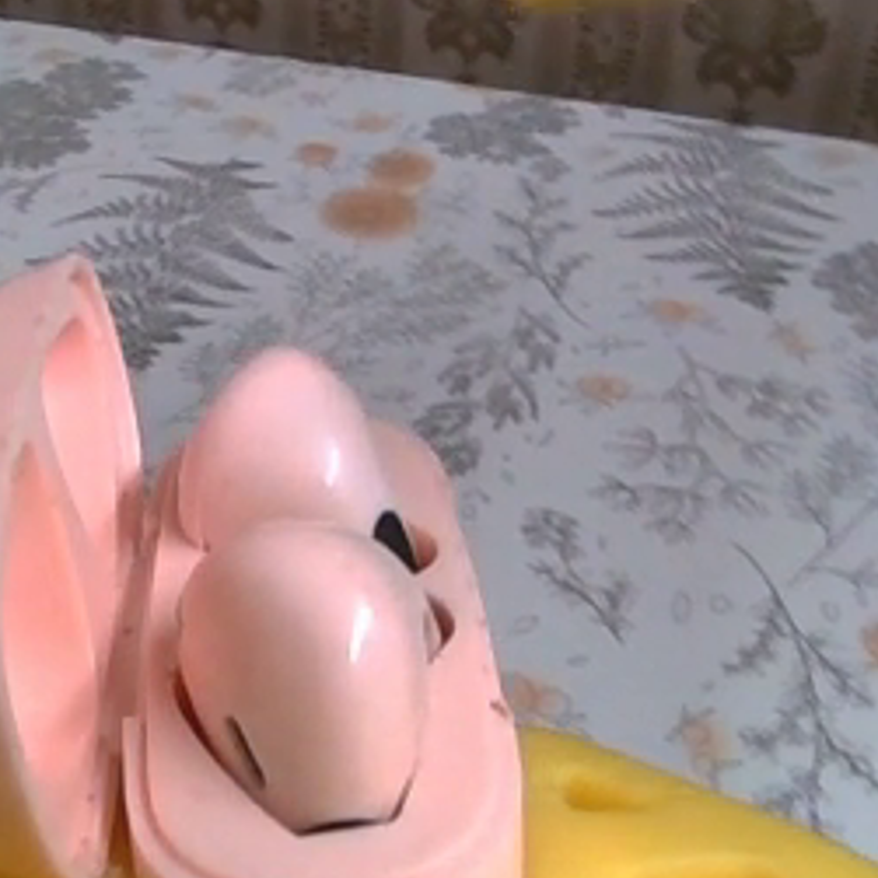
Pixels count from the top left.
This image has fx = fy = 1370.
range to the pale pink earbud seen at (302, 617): 0.066 meters
